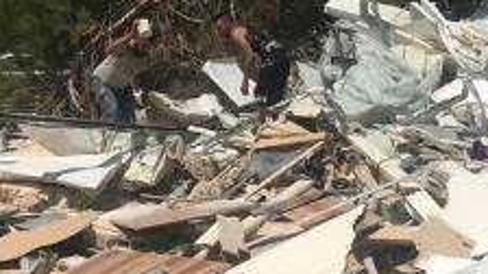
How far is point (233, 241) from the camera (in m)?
6.969
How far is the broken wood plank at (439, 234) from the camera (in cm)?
718.0
